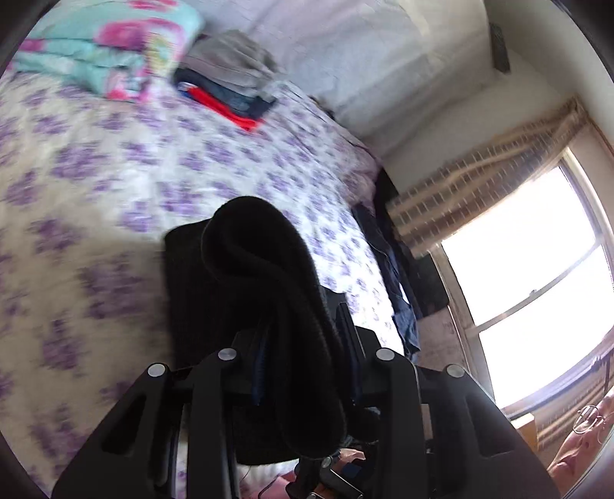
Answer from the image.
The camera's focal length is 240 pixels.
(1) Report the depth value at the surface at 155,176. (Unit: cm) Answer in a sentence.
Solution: Relative to the camera, the surface at 155,176 sits at a depth of 26.3 cm.
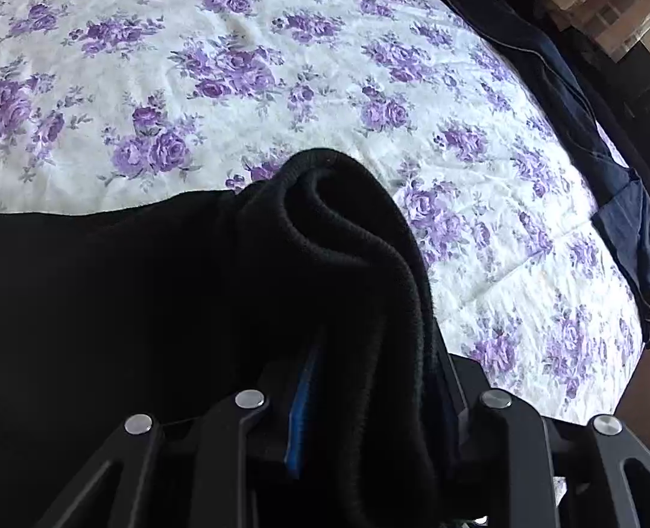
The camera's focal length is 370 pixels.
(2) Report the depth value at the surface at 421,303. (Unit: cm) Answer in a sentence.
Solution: Relative to the camera, the surface at 421,303 sits at a depth of 9.6 cm.
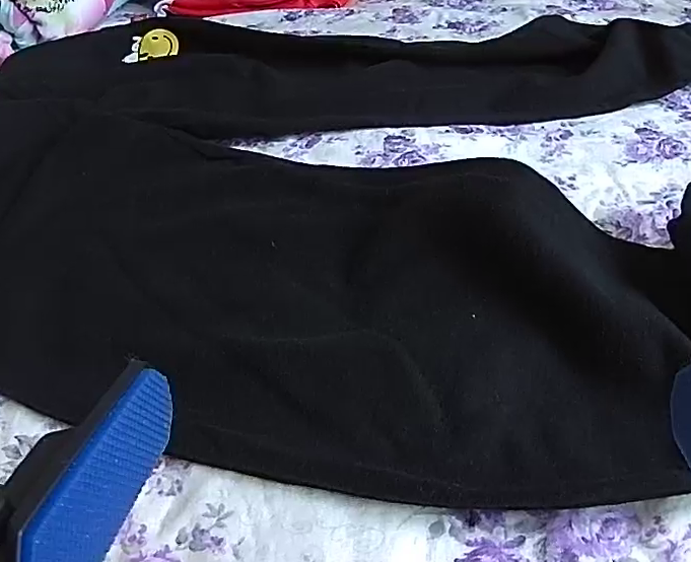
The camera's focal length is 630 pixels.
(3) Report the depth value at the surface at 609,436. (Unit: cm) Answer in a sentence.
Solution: Relative to the camera, the surface at 609,436 sits at a depth of 20.2 cm.
